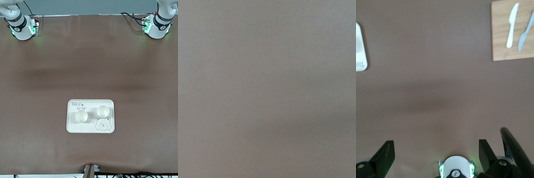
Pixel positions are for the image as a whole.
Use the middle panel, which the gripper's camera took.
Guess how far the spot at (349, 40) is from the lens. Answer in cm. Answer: Approximately 64.2 centimeters
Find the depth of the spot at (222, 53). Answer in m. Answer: Approximately 0.609 meters
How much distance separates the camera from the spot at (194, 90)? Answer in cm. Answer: Approximately 60.8 centimeters
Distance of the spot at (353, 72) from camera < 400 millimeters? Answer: No
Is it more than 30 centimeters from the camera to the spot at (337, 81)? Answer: Yes
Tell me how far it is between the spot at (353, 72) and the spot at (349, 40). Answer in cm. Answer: Approximately 6.4 centimeters
